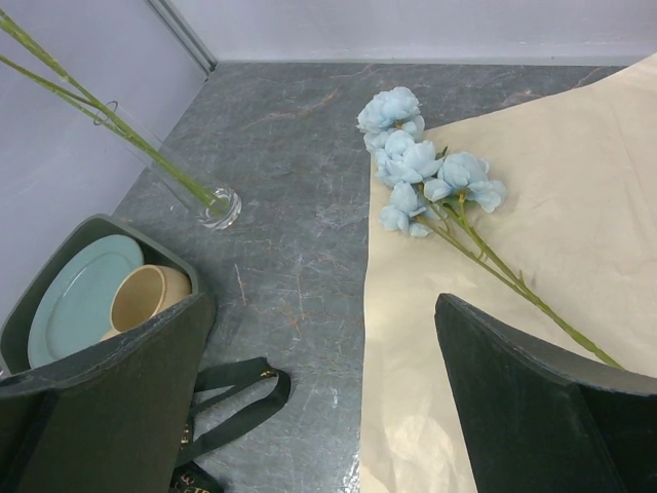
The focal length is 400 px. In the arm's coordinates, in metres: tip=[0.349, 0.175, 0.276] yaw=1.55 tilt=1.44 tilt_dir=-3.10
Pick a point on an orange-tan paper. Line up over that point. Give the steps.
Orange-tan paper: at (573, 153)
Going straight down, the gripper lands at: (447, 416)
Offset right in the image ≈ 0.169 m
Offset up in the image ≈ 0.239 m
Image right, in the arm's axes = (cos(yaw), sin(yaw)) = (cos(1.55), sin(1.55)) = (0.021, 1.000)
Image up, in the arm's axes = (-sin(yaw), cos(yaw)) = (-1.000, 0.021)
Move = offset right × image right + offset up × image up = 0.169 × (0.021, 1.000) + 0.239 × (-1.000, 0.021) = (-0.235, 0.174) m
New position = tip + move = (0.349, 0.175) + (-0.235, 0.174) = (0.114, 0.349) m
Length of the move = √((-0.235)² + 0.174²) = 0.292 m
Lined up to begin with (within 0.02 m)? 0.292 ≥ 0.02, so no
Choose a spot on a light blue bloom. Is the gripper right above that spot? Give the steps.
Light blue bloom: at (464, 174)
Going straight down, the gripper lands at: (447, 416)
Offset right in the image ≈ 0.061 m
Offset up in the image ≈ 0.198 m
Image right, in the arm's axes = (cos(yaw), sin(yaw)) = (cos(1.55), sin(1.55)) = (0.021, 1.000)
Image up, in the arm's axes = (-sin(yaw), cos(yaw)) = (-1.000, 0.021)
Move = offset right × image right + offset up × image up = 0.061 × (0.021, 1.000) + 0.198 × (-1.000, 0.021) = (-0.197, 0.065) m
New position = tip + move = (0.349, 0.175) + (-0.197, 0.065) = (0.152, 0.240) m
Length of the move = √((-0.197)² + 0.065²) = 0.207 m
Lined up (within 0.02 m)? 0.207 ≥ 0.02, so no
